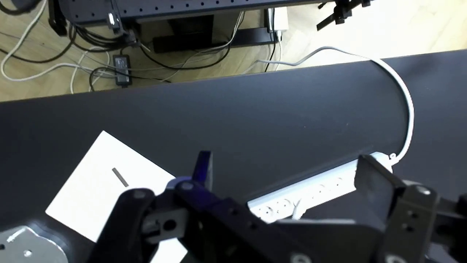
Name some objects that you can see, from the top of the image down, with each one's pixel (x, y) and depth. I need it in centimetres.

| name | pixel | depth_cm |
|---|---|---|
| black power adapter | [121, 63] | 127.6 |
| white paper sheet | [110, 168] | 57.2 |
| white power strip | [314, 191] | 58.8 |
| gray metal plate | [19, 244] | 54.4 |

